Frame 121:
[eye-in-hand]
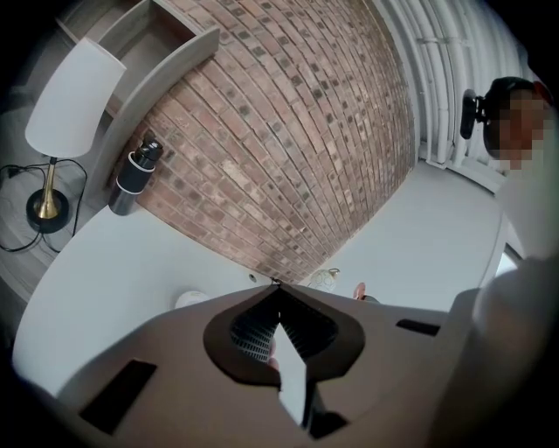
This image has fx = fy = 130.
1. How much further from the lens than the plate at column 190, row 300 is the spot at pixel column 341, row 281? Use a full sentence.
Measured from the camera, the spot at pixel column 341, row 281 sits behind the plate at column 190, row 300 by 66.2 cm.
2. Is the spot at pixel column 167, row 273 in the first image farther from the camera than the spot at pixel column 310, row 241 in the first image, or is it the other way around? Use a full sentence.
Measured from the camera, the farther of the spot at pixel column 167, row 273 in the first image and the spot at pixel column 310, row 241 in the first image is the spot at pixel column 310, row 241 in the first image.
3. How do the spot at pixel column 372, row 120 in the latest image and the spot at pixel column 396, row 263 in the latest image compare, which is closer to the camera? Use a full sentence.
Between the spot at pixel column 372, row 120 in the latest image and the spot at pixel column 396, row 263 in the latest image, the one closer to the camera is the spot at pixel column 372, row 120 in the latest image.
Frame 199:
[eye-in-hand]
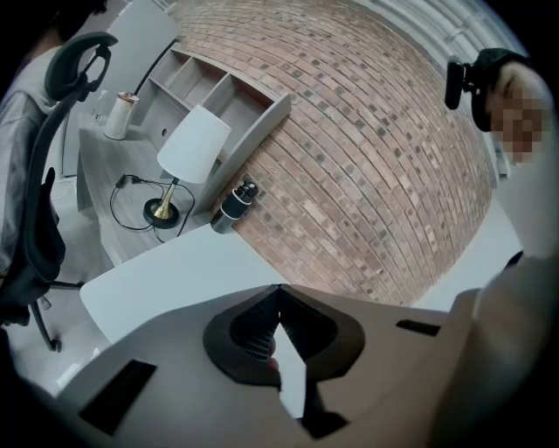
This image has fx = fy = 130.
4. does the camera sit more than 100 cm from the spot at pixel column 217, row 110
No.
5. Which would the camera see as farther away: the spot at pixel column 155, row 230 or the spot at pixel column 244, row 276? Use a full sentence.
In this photo, of the spot at pixel column 155, row 230 and the spot at pixel column 244, row 276, the more distant one is the spot at pixel column 244, row 276.
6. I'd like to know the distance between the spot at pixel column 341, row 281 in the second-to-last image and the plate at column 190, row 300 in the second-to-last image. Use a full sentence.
The distance of the spot at pixel column 341, row 281 in the second-to-last image from the plate at column 190, row 300 in the second-to-last image is about 105.9 cm.
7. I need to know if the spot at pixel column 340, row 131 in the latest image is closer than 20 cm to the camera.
No.
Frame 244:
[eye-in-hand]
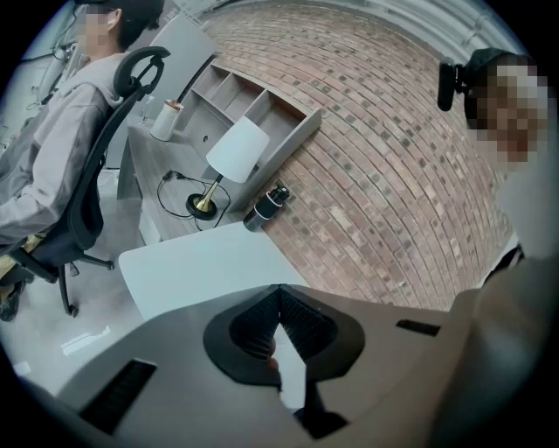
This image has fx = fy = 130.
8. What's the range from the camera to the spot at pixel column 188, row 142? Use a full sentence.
The spot at pixel column 188, row 142 has a depth from the camera of 78.9 cm.
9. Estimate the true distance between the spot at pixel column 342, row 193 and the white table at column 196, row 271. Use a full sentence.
The real-world distance between the spot at pixel column 342, row 193 and the white table at column 196, row 271 is approximately 61.7 cm.
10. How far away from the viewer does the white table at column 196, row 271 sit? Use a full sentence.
Seen from the camera, the white table at column 196, row 271 lies at a depth of 31.9 cm.
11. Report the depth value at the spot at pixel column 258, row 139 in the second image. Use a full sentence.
The distance from the camera to the spot at pixel column 258, row 139 in the second image is 47.0 cm.
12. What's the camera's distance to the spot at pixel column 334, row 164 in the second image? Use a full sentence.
The distance from the camera to the spot at pixel column 334, row 164 in the second image is 49.9 cm.
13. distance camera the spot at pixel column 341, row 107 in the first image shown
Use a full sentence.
The spot at pixel column 341, row 107 in the first image shown sits 46.0 cm from the camera.
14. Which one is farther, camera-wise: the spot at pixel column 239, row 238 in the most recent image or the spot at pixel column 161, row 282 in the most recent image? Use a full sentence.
Of the spot at pixel column 239, row 238 in the most recent image and the spot at pixel column 161, row 282 in the most recent image, the one sitting further away is the spot at pixel column 239, row 238 in the most recent image.
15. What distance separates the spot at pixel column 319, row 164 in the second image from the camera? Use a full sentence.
In camera coordinates, the spot at pixel column 319, row 164 in the second image has a depth of 51.0 cm.
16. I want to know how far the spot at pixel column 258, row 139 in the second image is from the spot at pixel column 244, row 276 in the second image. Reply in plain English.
Straight-line distance, the spot at pixel column 258, row 139 in the second image to the spot at pixel column 244, row 276 in the second image: 54.0 cm.
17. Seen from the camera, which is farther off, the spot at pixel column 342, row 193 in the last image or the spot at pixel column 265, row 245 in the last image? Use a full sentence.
Of the two, the spot at pixel column 342, row 193 in the last image and the spot at pixel column 265, row 245 in the last image, the farther is the spot at pixel column 265, row 245 in the last image.
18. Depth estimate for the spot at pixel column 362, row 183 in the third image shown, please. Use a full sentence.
The z-distance from the camera to the spot at pixel column 362, row 183 in the third image shown is 50.8 cm.
